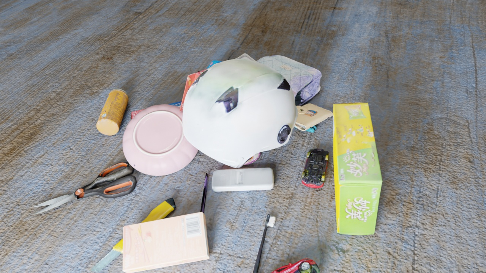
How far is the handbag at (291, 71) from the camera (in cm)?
98.7
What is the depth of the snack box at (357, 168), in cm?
67.0
